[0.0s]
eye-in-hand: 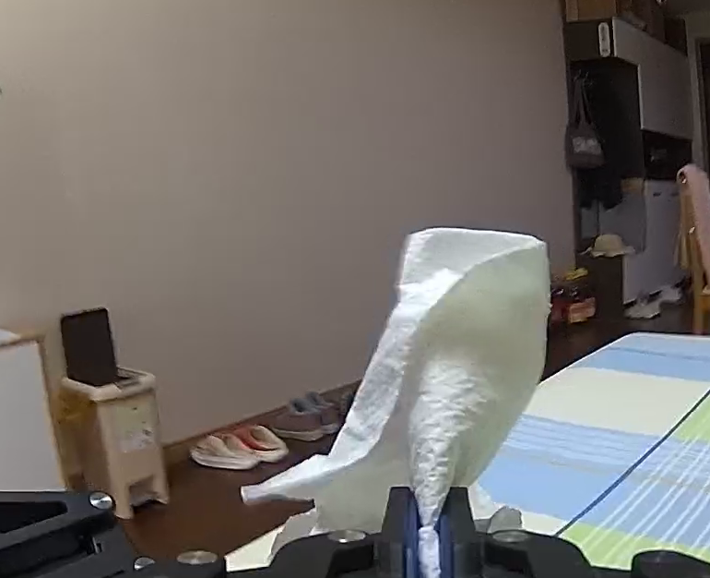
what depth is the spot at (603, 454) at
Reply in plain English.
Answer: The camera is 0.45 meters from the spot at (603, 454).
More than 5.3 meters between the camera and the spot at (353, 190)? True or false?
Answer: false
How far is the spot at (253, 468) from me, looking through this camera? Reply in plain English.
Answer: Looks like 2.30 meters.
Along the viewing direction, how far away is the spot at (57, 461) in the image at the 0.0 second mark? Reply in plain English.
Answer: Around 1.80 meters.
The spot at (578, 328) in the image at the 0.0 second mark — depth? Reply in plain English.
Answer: Maybe 3.97 meters.
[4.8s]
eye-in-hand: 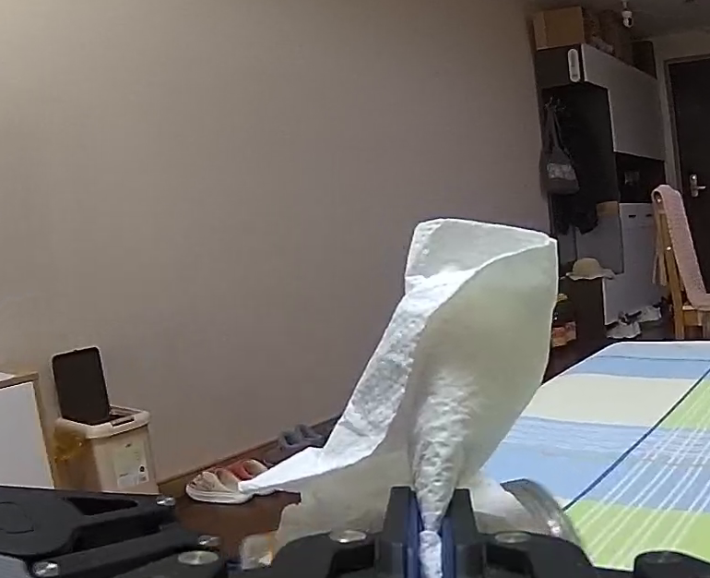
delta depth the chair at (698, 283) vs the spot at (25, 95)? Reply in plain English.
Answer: 0.74 meters more distance.
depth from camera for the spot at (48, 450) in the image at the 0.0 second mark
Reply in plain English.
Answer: Somewhere near 1.78 meters.
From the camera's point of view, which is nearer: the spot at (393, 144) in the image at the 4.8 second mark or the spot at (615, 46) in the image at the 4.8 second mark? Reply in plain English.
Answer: Should be the spot at (393, 144) in the image at the 4.8 second mark.
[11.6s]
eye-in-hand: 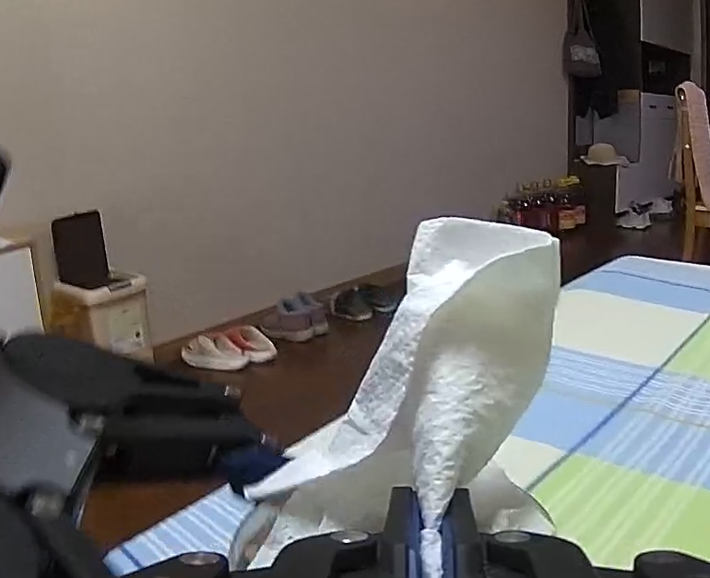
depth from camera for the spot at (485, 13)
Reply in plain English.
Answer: Depth: 3.66 meters.
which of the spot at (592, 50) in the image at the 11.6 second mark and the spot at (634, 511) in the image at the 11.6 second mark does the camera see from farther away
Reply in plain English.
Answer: The spot at (592, 50) in the image at the 11.6 second mark.
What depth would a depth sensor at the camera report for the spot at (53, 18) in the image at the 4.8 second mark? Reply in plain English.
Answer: That's 2.18 meters.
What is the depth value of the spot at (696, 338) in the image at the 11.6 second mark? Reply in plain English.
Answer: About 0.55 meters.
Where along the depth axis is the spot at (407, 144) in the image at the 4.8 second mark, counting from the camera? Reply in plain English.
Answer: Roughly 3.57 meters.
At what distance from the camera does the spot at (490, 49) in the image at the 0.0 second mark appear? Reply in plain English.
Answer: Roughly 3.84 meters from the viewpoint.
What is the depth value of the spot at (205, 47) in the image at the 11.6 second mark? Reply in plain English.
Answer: 2.47 meters.
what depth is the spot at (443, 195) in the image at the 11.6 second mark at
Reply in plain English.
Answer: The depth is 3.60 meters.
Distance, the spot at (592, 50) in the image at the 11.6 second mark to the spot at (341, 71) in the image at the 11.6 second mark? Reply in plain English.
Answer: ~2.20 meters
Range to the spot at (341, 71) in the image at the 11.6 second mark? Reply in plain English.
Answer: Maybe 2.98 meters.
